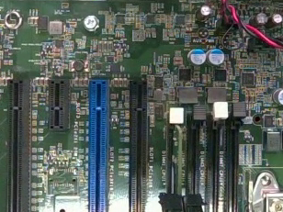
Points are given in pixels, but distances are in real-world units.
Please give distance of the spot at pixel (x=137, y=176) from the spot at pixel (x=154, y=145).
1.9 cm.

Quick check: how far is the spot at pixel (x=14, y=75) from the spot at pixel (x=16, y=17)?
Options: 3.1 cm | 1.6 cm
3.1 cm

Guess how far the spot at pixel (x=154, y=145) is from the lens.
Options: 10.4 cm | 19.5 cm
19.5 cm

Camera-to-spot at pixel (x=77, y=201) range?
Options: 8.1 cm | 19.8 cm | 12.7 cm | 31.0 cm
19.8 cm

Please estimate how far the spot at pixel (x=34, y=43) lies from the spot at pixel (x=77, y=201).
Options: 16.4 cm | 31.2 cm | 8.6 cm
8.6 cm

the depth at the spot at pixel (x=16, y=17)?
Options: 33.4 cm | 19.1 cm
19.1 cm

